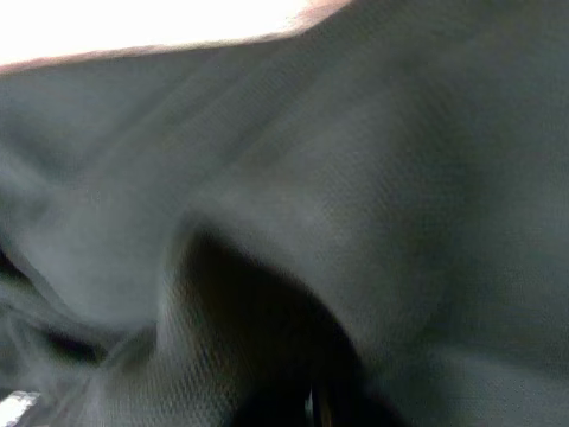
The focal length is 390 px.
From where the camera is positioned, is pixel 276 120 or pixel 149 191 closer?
pixel 276 120

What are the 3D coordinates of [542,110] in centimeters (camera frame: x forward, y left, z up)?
(7.2, -5.1, 2.0)

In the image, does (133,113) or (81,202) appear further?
(81,202)

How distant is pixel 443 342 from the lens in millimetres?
102

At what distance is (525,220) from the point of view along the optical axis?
0.265 feet

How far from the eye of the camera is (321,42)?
0.089 metres

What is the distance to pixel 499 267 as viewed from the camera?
0.087m

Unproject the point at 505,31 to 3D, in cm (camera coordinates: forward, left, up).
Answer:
(7.0, -4.3, 3.5)

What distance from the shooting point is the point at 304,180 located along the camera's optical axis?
0.099m

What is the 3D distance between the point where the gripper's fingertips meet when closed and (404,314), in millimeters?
29

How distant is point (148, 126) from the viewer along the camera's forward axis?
0.395ft

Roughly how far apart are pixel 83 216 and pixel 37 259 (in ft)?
0.133

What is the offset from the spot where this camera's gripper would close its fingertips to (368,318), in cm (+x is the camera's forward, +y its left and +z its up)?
(1.1, -1.7, 0.5)

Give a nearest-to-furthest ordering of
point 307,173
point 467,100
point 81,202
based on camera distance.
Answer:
point 467,100
point 307,173
point 81,202

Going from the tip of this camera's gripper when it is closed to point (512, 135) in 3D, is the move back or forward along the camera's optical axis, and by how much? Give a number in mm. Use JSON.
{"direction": "back", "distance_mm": 18}

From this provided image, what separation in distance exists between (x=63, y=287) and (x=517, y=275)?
0.545 ft

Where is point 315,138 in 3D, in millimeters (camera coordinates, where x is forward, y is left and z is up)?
(95, -8, 19)

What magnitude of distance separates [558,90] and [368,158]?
0.040 metres

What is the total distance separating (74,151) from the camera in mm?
140

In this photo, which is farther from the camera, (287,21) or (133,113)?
(133,113)

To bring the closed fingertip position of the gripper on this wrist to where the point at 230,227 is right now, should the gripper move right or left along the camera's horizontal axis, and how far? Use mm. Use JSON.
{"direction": "left", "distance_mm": 22}

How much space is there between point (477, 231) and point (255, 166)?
0.059 m

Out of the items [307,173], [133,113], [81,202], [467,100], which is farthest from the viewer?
[81,202]

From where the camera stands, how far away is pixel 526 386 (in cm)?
9.5

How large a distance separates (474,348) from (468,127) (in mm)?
58

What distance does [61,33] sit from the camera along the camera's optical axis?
124 millimetres

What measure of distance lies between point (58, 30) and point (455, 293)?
0.141 metres
